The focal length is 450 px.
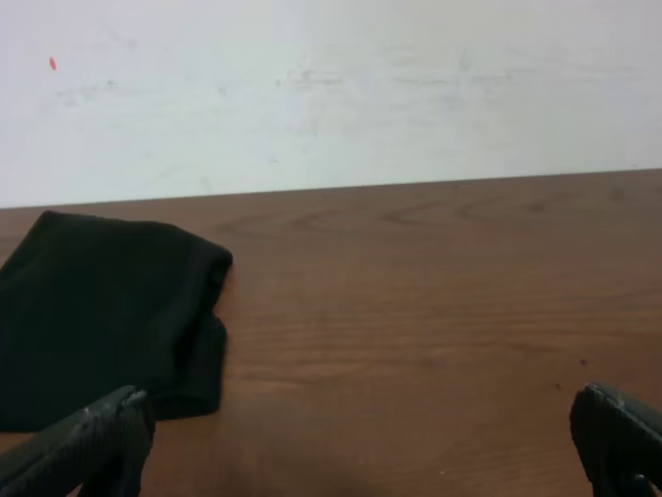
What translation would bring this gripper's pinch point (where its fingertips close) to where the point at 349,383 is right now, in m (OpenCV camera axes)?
(0.007, 0.063, 0.226)

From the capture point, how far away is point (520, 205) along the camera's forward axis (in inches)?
22.54

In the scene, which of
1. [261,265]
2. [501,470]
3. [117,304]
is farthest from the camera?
[261,265]

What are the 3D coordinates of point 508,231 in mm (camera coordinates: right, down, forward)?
(207, -20, 509)

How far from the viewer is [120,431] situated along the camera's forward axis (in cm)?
8.6

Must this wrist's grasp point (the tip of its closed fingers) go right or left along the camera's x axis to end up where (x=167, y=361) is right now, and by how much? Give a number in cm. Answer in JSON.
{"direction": "left", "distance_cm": 11.5}

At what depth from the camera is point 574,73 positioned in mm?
592

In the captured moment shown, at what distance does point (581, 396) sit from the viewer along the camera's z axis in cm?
9.0

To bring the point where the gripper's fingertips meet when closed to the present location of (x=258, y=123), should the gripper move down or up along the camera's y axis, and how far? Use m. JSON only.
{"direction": "up", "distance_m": 0.190}

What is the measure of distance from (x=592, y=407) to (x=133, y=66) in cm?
57.1

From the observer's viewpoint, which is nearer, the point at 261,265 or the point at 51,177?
the point at 261,265

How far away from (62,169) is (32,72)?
0.11m

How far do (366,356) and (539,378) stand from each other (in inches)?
5.09

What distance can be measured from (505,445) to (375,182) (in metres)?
0.42

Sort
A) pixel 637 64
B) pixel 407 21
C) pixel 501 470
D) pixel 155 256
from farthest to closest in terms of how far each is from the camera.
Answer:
pixel 637 64 → pixel 407 21 → pixel 155 256 → pixel 501 470

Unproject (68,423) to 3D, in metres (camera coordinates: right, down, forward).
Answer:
(-0.043, 0.028, 0.076)

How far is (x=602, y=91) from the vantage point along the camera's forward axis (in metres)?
0.61

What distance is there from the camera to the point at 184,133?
0.56 m

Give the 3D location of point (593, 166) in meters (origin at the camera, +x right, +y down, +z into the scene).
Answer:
(0.408, -0.128, 0.664)

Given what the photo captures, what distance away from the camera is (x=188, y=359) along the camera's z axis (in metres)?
0.32

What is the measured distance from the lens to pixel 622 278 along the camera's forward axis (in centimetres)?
42.5

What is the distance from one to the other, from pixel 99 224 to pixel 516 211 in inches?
18.52

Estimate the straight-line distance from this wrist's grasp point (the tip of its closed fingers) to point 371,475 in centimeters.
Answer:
19.2

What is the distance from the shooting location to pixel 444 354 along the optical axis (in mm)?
342

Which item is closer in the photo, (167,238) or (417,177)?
(167,238)

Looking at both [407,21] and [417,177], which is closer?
[407,21]

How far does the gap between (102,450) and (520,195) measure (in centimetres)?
60.9
